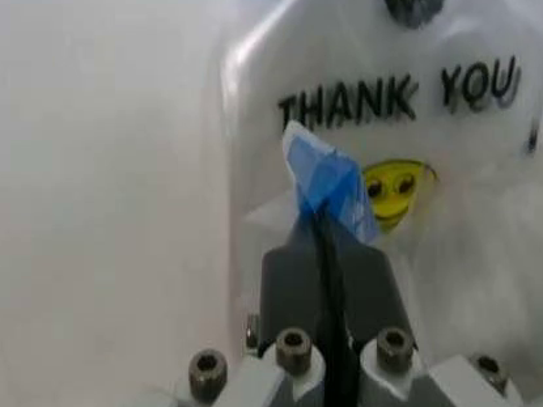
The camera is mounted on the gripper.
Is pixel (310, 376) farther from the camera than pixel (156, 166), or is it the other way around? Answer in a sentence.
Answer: Pixel (156, 166) is the farther one.
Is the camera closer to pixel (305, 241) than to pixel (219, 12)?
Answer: Yes
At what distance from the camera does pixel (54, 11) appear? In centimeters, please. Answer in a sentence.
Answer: It's 32.8 centimeters away.
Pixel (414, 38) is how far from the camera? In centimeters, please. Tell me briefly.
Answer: 38.1 centimeters, roughly.
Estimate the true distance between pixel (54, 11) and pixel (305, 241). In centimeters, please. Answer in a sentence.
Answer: They're about 29.3 centimeters apart.
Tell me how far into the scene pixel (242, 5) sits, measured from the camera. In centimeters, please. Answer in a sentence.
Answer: It's roughly 36.3 centimeters from the lens.
